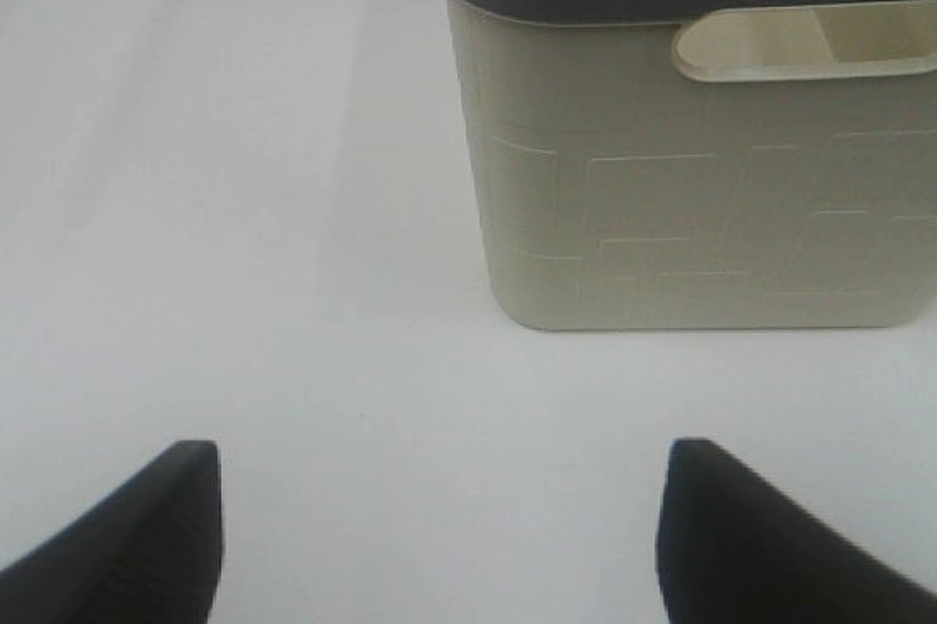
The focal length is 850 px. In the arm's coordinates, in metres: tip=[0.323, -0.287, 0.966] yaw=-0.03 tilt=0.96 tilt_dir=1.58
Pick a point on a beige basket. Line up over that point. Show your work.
Beige basket: at (711, 226)
Spot straight below the gripper: below the picture
Error right in the picture ≈ 0.110 m
Error up in the picture ≈ 0.177 m
Picture right, in the arm's axes = (cos(yaw), sin(yaw)) = (cos(-0.03), sin(-0.03)) = (1.000, -0.030)
Picture up, in the arm's axes = (-sin(yaw), cos(yaw)) = (0.030, 1.000)
Move = error right × picture right + error up × picture up = 0.110 × (1.000, -0.030) + 0.177 × (0.030, 1.000) = (0.115, 0.174) m
Target = tip + move = (0.323, -0.287) + (0.115, 0.174) = (0.438, -0.113) m
Distance to move = √(0.115² + 0.174²) = 0.209 m
Already lined up (within 0.02 m)? 0.209 ≥ 0.02, so no
